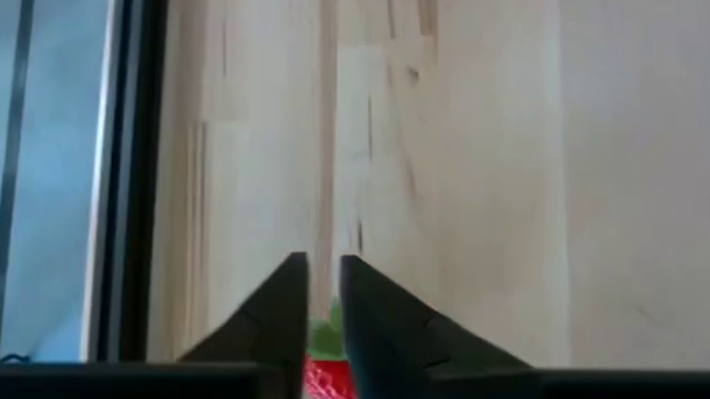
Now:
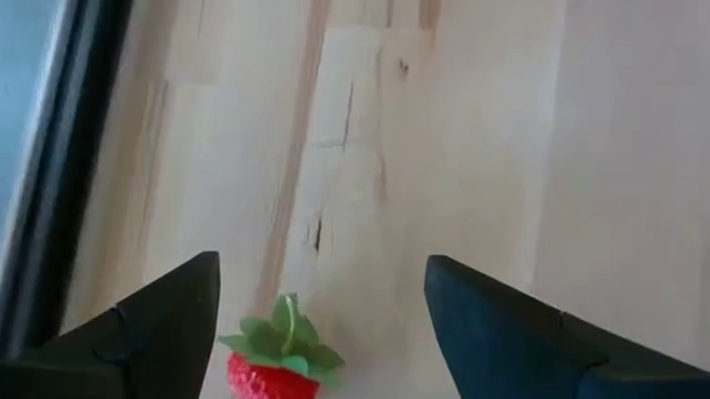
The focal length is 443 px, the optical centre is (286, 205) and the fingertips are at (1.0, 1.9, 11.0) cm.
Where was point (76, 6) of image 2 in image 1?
[119, 54]
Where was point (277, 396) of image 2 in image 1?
[343, 389]
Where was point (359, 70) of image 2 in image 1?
[372, 84]
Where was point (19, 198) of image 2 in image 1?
[95, 243]
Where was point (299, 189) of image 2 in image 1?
[336, 201]
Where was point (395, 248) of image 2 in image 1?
[432, 245]
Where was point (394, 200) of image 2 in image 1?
[425, 200]
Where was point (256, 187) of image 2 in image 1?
[297, 204]
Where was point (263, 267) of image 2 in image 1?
[314, 274]
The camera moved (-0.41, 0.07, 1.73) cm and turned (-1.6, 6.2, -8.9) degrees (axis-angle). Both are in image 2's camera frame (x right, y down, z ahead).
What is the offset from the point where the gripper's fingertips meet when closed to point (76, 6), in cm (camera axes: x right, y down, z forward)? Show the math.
Same point in image 1: (119, 54)
Lens distortion: too large to triangulate
Depth ≈ 19.5 cm
Right of the camera ≈ -9.3 cm
Down from the camera ≈ -8.9 cm
Offset = (right, down, depth) - fingertips = (-9.3, -8.9, 19.5) - (1.0, 1.9, 11.0) = (-10.3, -10.8, 8.5) cm
Is that point where the fingertips would close? no
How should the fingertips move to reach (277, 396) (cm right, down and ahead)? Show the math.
Same point in image 1: (343, 389)
Lens distortion: small
Corrected for the turn = (343, 389) rotated by (1.6, -6.2, 8.9) degrees = (267, 377)
Disparity in y = 377 - 396 = -19 px
Pixels from centre = 377 - 205 = 172 px
Depth = (focal length · move down - pixels from centre · move ahead) / disparity = (443 · 0.07 - 172 · 1.73) / (-19) = (31.01 - 297.56) / (-19) = -266.55 / (-19) = 14.0 cm
Right of the camera = (x - centre x) · depth / focal length = (277 - 286) · 14.0 / 443 = -0.3 cm
Down from the camera = (y - centre y) · depth / focal length = (396 - 205) · 14.0 / 443 = 6.0 cm
Offset = (right, down, depth) - fingertips = (-0.3, 6.0, 14.0) - (1.0, 1.9, 11.0) = (-1.3, 4.1, 3.0) cm
Is that point where the fingertips would close? no
